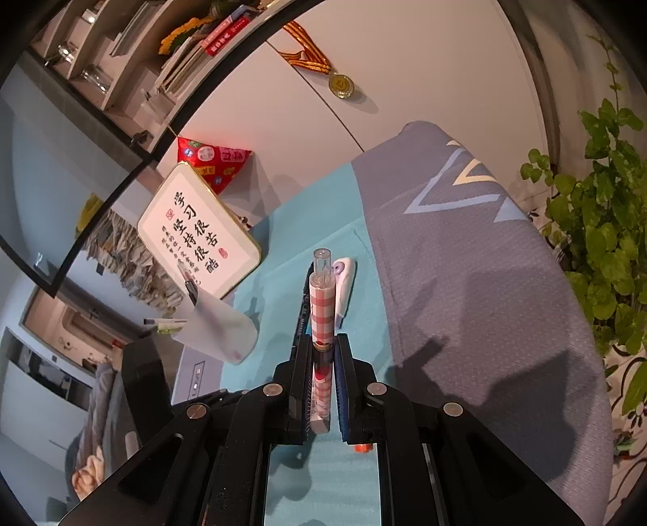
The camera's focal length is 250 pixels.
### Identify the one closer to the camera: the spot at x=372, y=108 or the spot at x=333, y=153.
spot at x=372, y=108

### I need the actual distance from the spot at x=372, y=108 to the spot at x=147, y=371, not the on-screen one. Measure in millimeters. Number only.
616

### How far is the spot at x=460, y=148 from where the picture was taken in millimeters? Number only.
257

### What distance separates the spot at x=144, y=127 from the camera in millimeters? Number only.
568

